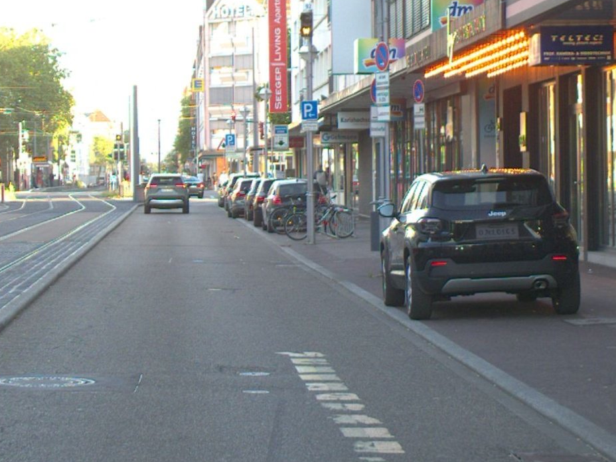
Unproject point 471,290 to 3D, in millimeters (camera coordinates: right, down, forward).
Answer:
(1663, 599, 23348)

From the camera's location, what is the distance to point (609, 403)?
600 inches

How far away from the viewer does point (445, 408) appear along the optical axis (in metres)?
15.3

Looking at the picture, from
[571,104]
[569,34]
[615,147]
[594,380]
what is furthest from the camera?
[571,104]

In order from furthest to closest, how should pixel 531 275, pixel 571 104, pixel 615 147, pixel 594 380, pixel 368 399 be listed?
pixel 571 104 → pixel 615 147 → pixel 531 275 → pixel 594 380 → pixel 368 399

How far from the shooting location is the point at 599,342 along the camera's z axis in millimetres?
20441

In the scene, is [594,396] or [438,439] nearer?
[438,439]

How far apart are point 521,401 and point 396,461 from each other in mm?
3672

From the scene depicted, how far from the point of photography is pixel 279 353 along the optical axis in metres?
19.6

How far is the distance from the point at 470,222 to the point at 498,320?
1055 millimetres

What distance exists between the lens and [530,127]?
147 feet

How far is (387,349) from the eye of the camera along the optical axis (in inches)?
799

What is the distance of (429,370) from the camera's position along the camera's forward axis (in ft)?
59.7

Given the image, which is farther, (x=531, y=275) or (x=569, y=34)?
(x=569, y=34)

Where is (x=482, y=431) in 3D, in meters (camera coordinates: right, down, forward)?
(1.06, 1.21, 13.91)

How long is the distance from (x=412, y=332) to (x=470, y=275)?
1.38 meters

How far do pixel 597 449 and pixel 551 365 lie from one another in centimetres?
515

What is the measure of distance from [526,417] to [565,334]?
6.71m

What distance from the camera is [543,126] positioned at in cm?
4167

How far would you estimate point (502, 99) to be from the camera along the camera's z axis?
48915 mm

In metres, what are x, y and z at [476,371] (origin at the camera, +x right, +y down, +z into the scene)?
(1.34, 1.12, 18.36)

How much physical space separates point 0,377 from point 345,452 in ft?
15.8
